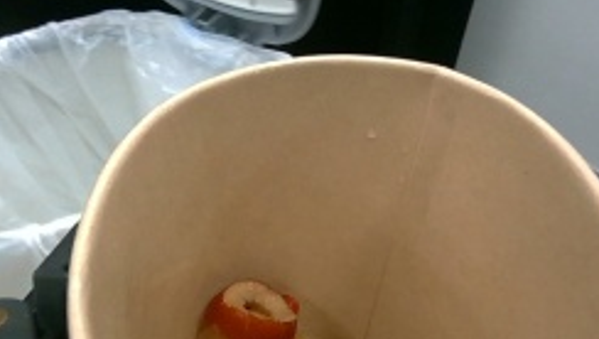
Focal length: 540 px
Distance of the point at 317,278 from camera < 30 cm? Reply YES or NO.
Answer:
YES.
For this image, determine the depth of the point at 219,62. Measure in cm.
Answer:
About 32.7 cm.
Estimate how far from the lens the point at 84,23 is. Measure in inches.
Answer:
About 14.3 in.
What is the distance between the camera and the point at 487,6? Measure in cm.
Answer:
About 167.6 cm.
